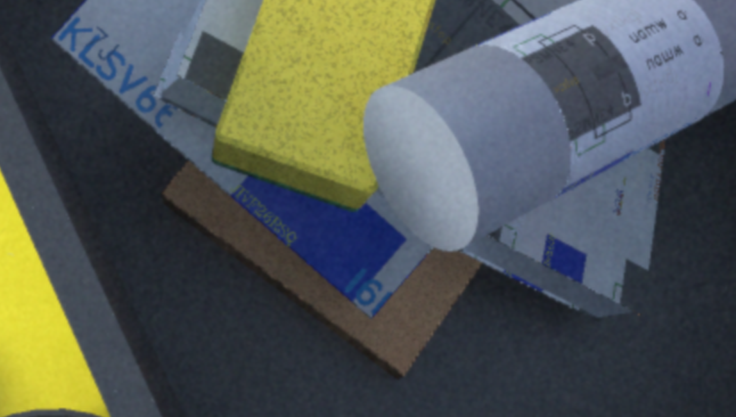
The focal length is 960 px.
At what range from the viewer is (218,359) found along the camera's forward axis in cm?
48.1

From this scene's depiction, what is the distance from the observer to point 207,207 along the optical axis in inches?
18.85

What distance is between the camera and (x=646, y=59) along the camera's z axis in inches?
13.20

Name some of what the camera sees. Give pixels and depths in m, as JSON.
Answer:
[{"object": "sponge", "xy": [323, 63], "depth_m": 0.358}, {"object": "bottle", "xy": [592, 84], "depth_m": 0.324}]

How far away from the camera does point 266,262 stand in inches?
18.71

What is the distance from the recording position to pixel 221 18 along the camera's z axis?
1.250ft
